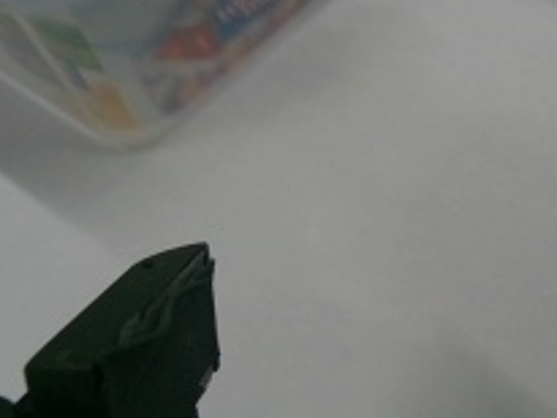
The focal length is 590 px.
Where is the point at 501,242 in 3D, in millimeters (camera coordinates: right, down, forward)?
(63, 10, 160)

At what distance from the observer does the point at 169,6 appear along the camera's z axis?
174mm

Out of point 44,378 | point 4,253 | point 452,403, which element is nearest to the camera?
point 44,378

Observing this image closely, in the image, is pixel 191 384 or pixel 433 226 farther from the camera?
pixel 433 226

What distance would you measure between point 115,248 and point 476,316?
10.6 cm

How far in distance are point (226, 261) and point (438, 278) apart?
0.061 m

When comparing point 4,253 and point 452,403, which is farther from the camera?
point 4,253

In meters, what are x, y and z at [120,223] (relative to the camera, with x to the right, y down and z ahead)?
(-0.046, 0.005, 0.189)

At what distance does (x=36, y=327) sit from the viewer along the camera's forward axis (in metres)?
0.175

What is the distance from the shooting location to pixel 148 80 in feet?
0.607

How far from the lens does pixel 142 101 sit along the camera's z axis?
190mm

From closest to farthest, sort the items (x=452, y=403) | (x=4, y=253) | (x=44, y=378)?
(x=44, y=378)
(x=452, y=403)
(x=4, y=253)

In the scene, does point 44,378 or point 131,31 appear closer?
point 44,378

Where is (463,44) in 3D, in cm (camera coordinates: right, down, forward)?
(6.6, -5.9, 20.5)

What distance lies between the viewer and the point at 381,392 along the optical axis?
14.4 centimetres

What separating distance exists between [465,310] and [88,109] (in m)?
0.125

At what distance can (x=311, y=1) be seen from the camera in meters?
0.223

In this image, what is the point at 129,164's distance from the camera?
7.93 inches

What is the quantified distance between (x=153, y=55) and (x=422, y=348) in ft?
0.368

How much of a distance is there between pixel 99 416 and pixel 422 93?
0.158 meters

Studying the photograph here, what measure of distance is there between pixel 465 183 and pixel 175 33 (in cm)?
9.6

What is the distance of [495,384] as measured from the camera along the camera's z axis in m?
0.139

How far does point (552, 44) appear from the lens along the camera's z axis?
197mm
